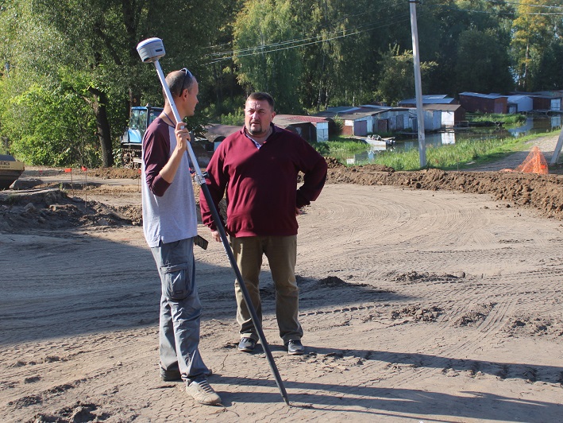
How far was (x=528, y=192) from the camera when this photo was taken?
15049 mm

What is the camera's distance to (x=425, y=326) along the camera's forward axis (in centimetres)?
601

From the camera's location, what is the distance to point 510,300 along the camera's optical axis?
276 inches

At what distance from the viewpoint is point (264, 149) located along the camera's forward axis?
4.91m

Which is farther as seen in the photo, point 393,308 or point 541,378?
point 393,308

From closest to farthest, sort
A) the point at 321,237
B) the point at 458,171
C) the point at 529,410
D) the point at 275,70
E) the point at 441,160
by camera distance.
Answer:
the point at 529,410
the point at 321,237
the point at 458,171
the point at 441,160
the point at 275,70

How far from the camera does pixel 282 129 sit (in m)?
5.12

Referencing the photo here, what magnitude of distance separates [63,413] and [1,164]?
53.2ft

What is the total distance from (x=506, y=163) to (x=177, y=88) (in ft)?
71.0

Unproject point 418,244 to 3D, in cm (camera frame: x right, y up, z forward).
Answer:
(238, -57, 1088)

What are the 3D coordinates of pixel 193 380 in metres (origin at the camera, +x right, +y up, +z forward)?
(-0.60, -1.14, 4.26)

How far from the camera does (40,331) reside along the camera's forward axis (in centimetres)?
582

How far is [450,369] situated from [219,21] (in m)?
24.6

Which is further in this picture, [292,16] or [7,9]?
[292,16]

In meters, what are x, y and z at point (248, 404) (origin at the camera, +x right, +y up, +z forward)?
(-0.22, -1.28, 4.16)

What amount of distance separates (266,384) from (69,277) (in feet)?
15.2

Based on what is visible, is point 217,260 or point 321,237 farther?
point 321,237

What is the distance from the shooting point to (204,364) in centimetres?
447

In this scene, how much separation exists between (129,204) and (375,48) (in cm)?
5556

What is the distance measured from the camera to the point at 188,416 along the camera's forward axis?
157 inches

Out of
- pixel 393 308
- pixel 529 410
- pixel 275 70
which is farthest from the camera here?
pixel 275 70

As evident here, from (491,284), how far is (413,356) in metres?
3.11

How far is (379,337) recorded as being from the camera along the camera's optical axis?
18.5ft
